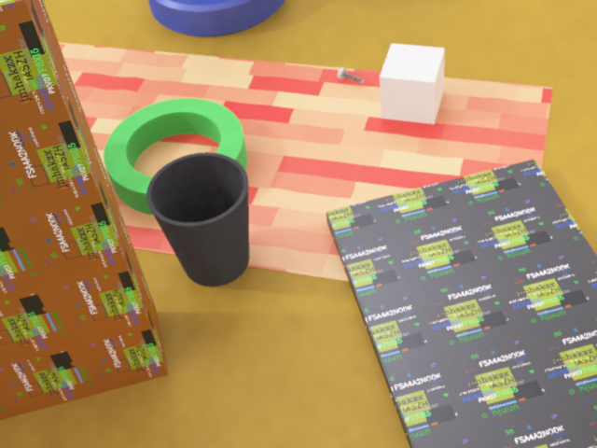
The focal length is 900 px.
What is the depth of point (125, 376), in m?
0.58
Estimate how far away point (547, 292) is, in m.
0.59
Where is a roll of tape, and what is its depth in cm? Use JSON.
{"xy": [160, 128], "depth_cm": 73.9}
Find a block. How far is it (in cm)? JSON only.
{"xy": [412, 83], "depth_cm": 69.9}
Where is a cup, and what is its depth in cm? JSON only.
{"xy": [202, 200], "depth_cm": 64.0}
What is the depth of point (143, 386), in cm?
58.5
